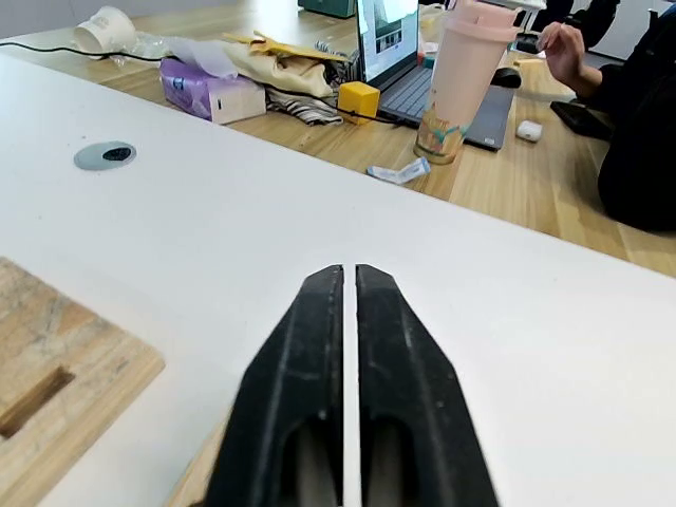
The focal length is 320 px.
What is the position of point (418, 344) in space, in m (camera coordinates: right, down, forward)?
(0.015, 0.016, 0.064)

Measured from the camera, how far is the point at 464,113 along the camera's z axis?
42.1 cm

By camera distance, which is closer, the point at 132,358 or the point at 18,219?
the point at 132,358

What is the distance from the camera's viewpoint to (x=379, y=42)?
581 millimetres

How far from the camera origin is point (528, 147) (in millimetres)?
554

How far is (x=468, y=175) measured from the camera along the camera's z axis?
0.462m

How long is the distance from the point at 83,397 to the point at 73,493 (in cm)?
4.7

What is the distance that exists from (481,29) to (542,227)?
23.8 centimetres

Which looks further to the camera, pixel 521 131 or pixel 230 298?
pixel 521 131

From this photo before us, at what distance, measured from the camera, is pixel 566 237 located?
0.387m

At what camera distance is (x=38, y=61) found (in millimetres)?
542

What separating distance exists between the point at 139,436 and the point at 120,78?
0.601 meters

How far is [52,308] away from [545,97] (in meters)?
0.988

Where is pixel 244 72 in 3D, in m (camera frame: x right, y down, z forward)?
(-0.150, -0.291, 0.482)

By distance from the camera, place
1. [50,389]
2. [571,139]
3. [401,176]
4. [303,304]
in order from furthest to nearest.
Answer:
1. [571,139]
2. [401,176]
3. [50,389]
4. [303,304]

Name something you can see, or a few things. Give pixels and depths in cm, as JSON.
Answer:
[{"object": "cup", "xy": [465, 74], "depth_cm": 38.8}]

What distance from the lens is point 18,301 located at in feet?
0.658

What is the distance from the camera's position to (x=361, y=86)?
0.545 m
